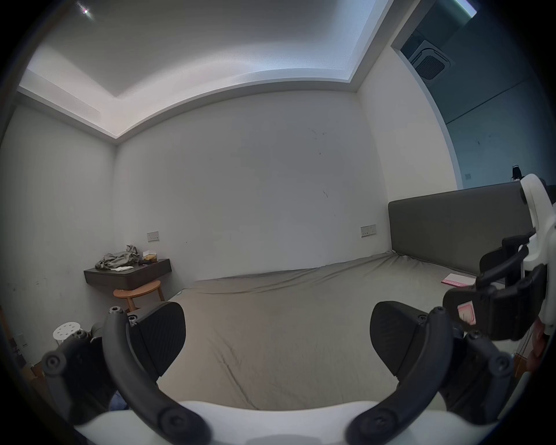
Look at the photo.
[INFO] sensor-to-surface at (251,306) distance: 89 centimetres.
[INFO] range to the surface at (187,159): 142 centimetres.
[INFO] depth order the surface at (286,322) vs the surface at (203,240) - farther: The surface at (203,240).
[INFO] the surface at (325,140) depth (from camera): 143 centimetres.
